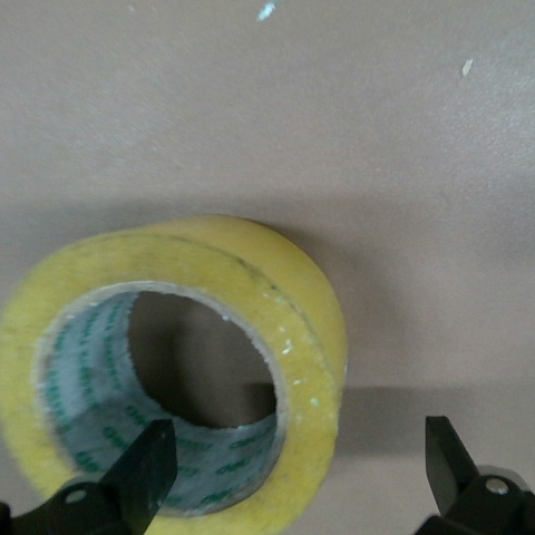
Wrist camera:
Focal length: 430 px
Give me the in-plane correction for aiming the gripper at the tape at (x=70, y=398).
a: left: 2.9 in, up: 0.8 in
b: right: 2.9 in, up: 0.8 in
Answer:
a
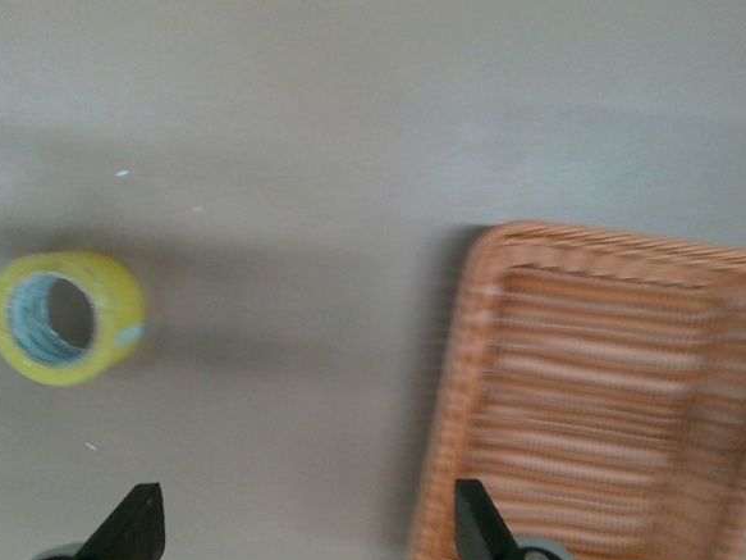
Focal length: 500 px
Give me the in-plane correction for aiming the gripper at the tape at (x=27, y=340).
a: right: 9.4 in, up: 0.3 in
b: left: 9.4 in, up: 0.3 in
Answer:
b
